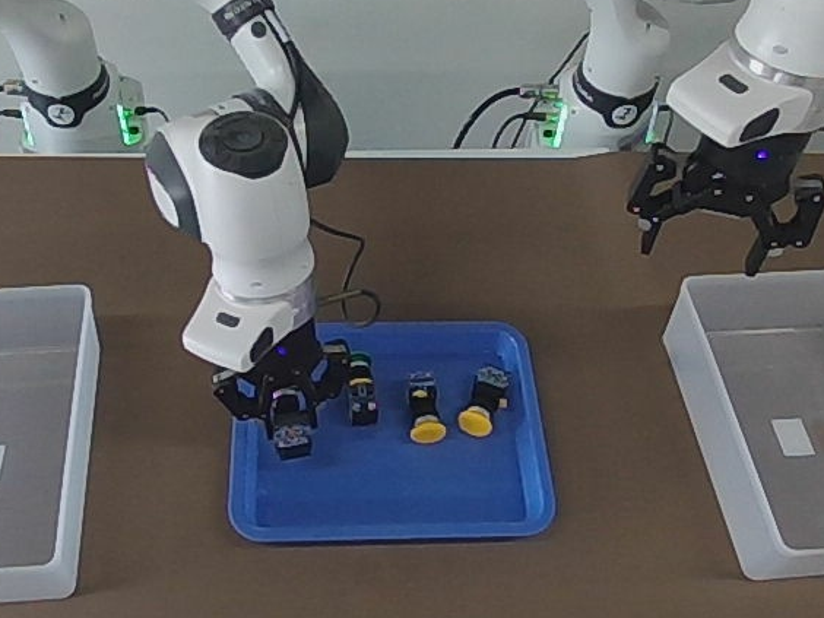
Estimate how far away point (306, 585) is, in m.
0.889
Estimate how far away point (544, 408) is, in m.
1.005
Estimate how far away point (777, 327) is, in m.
1.087
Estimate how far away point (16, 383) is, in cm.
101.6
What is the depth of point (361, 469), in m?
0.964
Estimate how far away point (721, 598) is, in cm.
89.0
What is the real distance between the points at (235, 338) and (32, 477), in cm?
35.5
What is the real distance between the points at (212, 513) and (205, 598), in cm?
8.8
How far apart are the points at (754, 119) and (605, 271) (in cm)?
52.7
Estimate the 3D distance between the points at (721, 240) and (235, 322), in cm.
72.0
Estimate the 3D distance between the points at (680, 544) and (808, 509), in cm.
14.7
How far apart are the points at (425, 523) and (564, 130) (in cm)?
73.7
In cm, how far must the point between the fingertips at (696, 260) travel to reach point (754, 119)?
20.8
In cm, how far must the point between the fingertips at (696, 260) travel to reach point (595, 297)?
30.7
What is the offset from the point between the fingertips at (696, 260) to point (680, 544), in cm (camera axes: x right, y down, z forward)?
3.0, 28.3, 12.1
